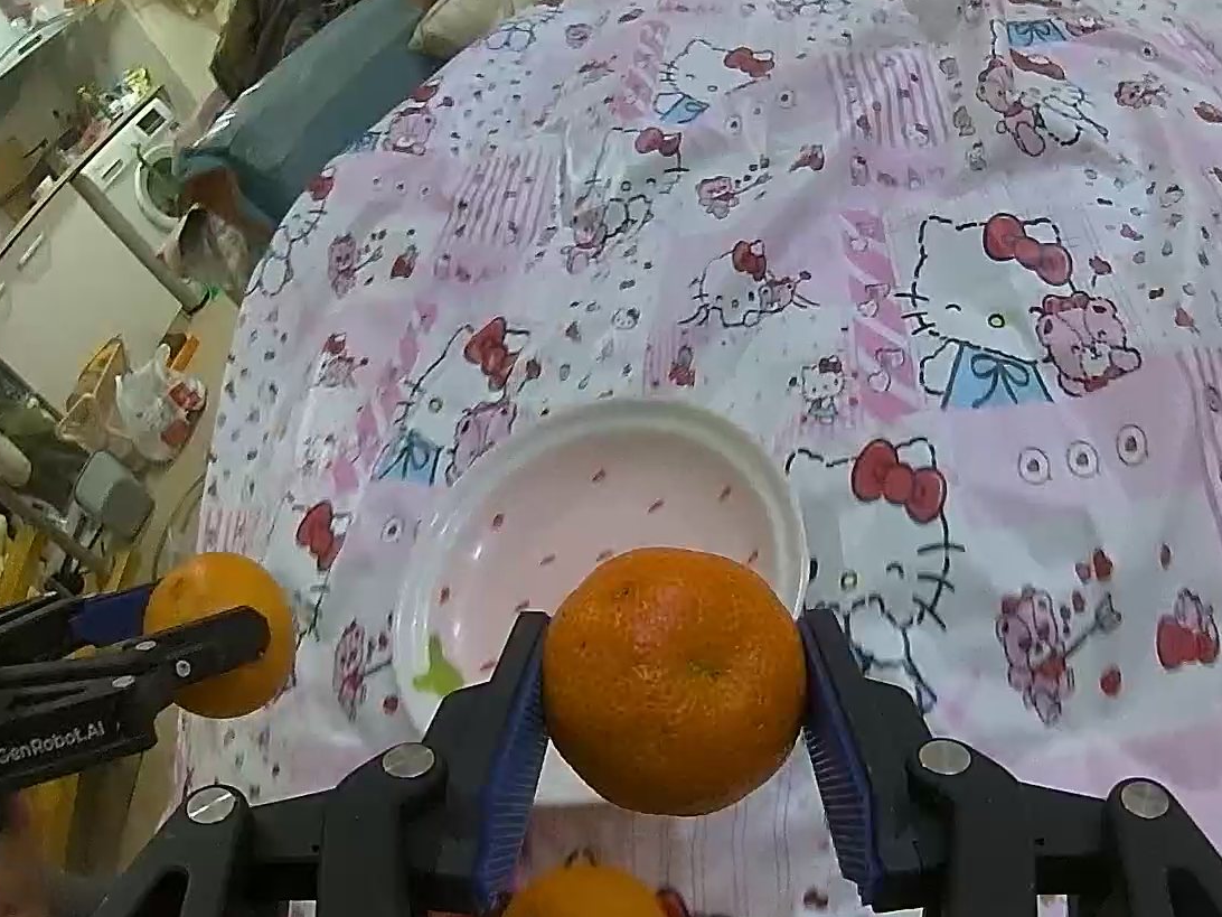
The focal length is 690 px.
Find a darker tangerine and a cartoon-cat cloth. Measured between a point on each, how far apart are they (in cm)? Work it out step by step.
Darker tangerine: pixel (675, 674), depth ≈ 9.3 cm
Cartoon-cat cloth: pixel (1152, 249), depth ≈ 27.5 cm
Offset across the image ≈ 27.4 cm
Depth offset = 27.5 - 9.3 = 18.2 cm
Total distance = √(offset across the image² + depth offset²) = √(27.4² + 18.2²) = 32.9 cm
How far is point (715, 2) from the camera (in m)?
0.575
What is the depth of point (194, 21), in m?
2.001
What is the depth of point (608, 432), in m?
0.350
